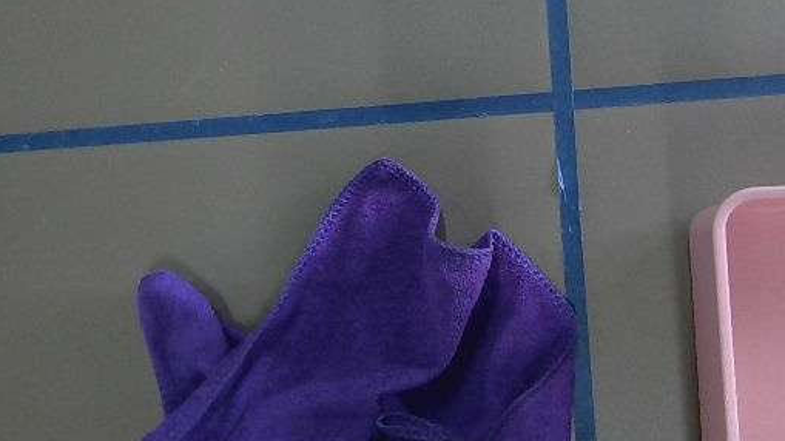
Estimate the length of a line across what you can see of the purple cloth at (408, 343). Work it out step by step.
Physical size ≈ 21.8 cm
Edge pixels: (147, 343), (572, 343)
Size in pixels = 572 − 147 = 425 px
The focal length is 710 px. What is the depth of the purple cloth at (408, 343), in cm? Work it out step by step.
Distance from the camera = focal length × physical size / size in pixels = 710 × 21.8 / 425 = 36.4 cm
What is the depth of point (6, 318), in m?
0.382
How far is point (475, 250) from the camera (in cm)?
32.8
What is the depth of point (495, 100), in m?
0.362
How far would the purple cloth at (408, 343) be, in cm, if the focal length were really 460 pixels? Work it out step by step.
Distance from the camera = focal length × physical size / size in pixels = 460 × 21.8 / 425 = 23.6 cm
